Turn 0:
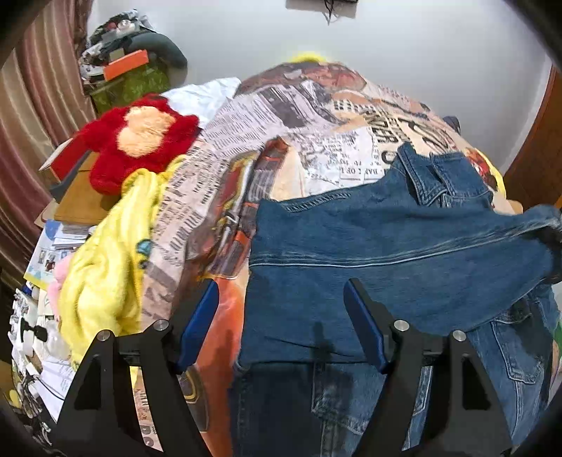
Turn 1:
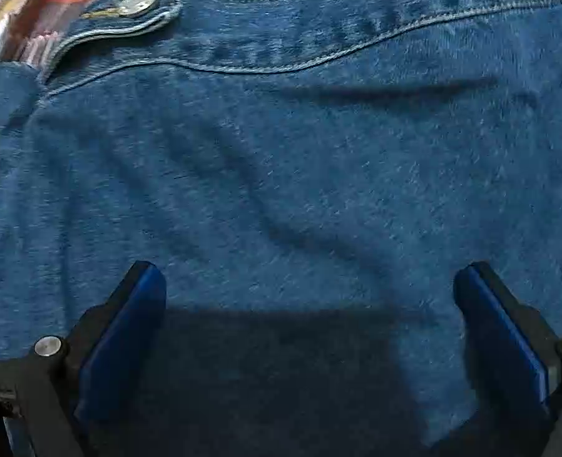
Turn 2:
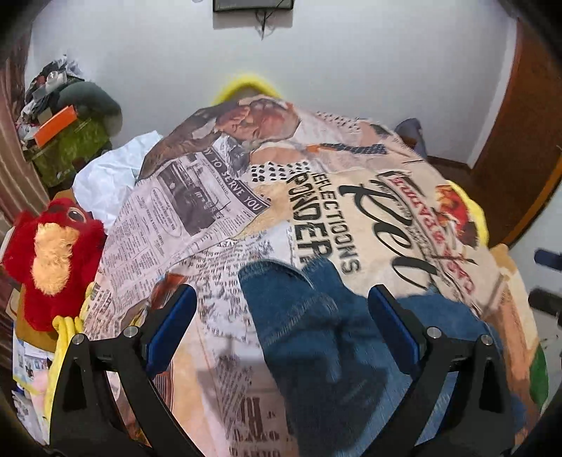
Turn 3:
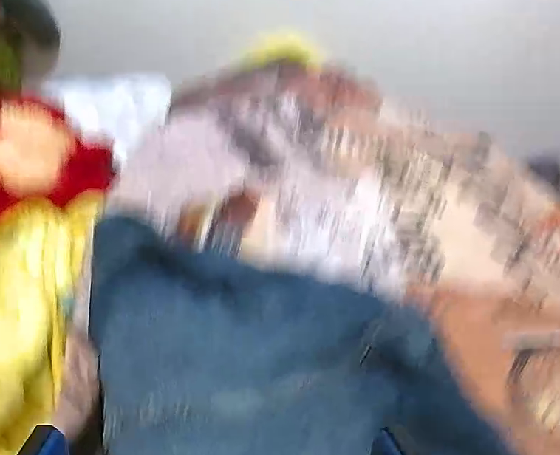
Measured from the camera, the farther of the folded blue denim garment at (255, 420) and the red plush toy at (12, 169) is the red plush toy.
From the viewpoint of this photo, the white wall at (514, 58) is 154.0 cm away.
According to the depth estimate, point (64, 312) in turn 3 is 33.9 cm from the camera.
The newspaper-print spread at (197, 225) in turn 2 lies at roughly 35.2 cm from the camera.
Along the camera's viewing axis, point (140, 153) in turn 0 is 34.4 cm out.
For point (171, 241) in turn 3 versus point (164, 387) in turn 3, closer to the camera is point (164, 387) in turn 3.
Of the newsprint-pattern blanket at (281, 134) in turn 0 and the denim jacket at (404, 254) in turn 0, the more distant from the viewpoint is the newsprint-pattern blanket.
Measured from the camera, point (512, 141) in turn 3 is 172.7 cm away.
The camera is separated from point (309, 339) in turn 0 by 18.6 cm.
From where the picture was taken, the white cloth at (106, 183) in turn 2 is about 46.9 cm away.
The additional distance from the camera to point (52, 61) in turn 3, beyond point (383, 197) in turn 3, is 103.1 cm.
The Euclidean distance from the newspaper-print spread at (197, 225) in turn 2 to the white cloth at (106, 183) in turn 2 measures 41.0 cm.
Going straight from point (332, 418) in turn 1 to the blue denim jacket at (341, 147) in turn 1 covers 8.7 cm.
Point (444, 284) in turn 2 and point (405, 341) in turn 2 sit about 26.5 cm from each other.
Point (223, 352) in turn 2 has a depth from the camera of 22.5 cm.
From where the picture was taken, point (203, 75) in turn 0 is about 121.8 cm away.
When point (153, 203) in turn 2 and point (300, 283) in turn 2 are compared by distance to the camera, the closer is point (300, 283) in turn 2.
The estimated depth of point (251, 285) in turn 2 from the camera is 20.6 cm.
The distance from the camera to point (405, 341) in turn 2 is 6.4 cm.
